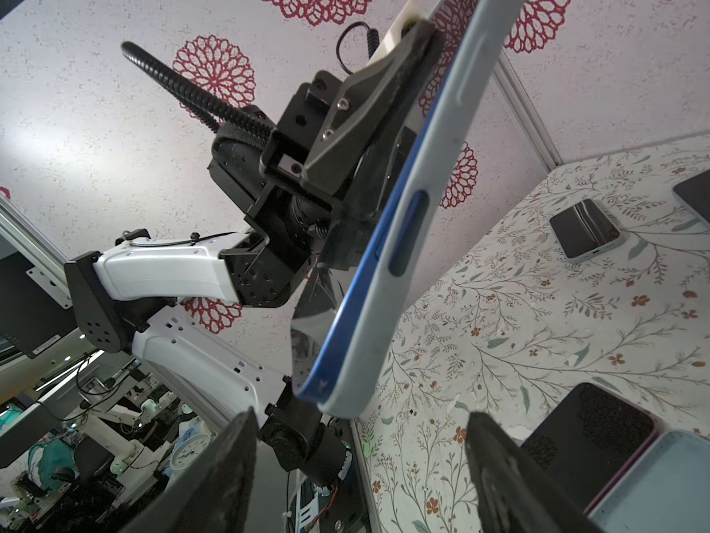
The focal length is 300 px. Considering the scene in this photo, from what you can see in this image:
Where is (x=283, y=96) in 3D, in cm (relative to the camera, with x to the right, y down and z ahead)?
(-15.8, -35.7, 66.4)

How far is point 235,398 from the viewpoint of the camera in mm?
405

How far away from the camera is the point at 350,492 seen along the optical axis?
15.70 inches

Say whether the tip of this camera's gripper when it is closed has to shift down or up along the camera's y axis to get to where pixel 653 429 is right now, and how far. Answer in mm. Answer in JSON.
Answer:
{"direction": "down", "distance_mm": 72}

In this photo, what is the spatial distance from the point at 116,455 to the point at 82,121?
100.4cm

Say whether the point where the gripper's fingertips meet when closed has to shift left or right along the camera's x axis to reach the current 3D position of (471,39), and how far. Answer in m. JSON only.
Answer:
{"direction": "right", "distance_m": 0.027}

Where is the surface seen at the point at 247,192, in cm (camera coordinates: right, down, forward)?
(-9.2, -6.0, 25.9)

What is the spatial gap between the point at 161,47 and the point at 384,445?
0.818 m

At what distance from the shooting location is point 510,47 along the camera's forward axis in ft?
2.213

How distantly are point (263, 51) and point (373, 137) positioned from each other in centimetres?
67.0

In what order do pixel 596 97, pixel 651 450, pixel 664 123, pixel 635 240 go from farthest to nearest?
pixel 596 97 → pixel 664 123 → pixel 635 240 → pixel 651 450

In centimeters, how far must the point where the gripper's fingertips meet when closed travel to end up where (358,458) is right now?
41.7

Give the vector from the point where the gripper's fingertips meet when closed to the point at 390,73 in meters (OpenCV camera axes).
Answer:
(0.013, -0.121, 0.023)

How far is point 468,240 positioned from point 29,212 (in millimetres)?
979

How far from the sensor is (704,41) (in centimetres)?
41.5

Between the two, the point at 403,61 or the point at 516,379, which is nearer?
the point at 403,61

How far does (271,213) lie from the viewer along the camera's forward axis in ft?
0.888

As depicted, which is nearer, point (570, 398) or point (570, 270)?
point (570, 398)

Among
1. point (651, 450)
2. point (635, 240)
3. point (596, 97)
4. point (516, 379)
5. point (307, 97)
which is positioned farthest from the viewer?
point (596, 97)

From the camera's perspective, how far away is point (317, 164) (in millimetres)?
154

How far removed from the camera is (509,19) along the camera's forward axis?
72 millimetres

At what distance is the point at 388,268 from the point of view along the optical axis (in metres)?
0.074

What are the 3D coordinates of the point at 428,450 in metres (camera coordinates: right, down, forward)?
(0.093, 0.216, 0.377)

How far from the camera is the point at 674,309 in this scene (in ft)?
0.962

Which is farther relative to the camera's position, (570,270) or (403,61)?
(570,270)

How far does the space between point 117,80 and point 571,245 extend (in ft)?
2.950
